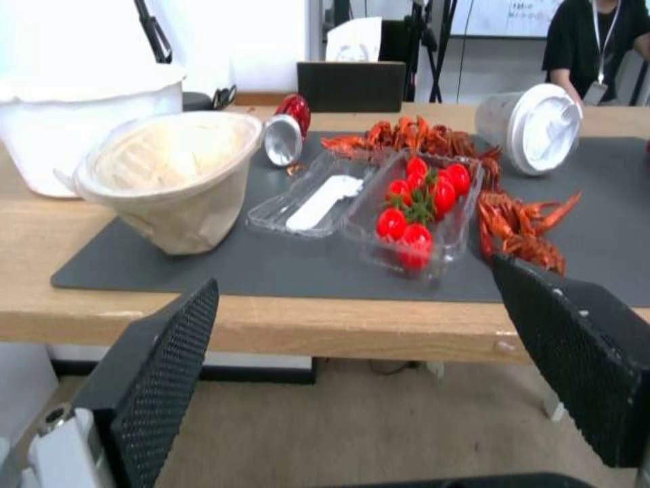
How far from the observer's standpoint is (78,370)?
1.22 m

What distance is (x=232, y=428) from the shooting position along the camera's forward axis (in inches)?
42.45

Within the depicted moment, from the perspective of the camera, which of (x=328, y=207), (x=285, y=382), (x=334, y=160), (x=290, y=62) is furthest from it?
(x=285, y=382)

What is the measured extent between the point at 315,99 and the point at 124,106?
429mm

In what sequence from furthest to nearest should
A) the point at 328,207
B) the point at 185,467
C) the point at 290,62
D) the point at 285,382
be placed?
the point at 285,382, the point at 185,467, the point at 290,62, the point at 328,207

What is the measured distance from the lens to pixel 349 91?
0.71 meters

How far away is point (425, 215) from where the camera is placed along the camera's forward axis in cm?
32.8

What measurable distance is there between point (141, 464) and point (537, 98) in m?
0.49

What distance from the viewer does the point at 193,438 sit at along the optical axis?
3.458 feet

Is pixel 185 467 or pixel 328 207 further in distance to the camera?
pixel 185 467

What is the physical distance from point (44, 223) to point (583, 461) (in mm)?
1375

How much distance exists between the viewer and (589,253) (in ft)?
1.00

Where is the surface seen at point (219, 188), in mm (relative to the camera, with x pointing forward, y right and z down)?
(269, -85, -36)

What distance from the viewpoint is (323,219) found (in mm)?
348

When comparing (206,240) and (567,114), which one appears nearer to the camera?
(206,240)

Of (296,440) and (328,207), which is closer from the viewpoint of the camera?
(328,207)

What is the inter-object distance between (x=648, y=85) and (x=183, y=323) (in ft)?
10.86

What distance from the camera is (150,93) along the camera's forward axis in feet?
1.25

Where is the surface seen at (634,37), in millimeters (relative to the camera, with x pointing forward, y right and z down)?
(1650, 1573, -792)

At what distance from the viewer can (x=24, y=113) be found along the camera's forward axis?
344mm

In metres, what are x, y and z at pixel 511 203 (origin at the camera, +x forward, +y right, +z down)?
(0.313, 0.180, -0.031)

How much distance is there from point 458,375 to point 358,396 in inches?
15.16

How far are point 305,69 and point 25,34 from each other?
27.35 inches
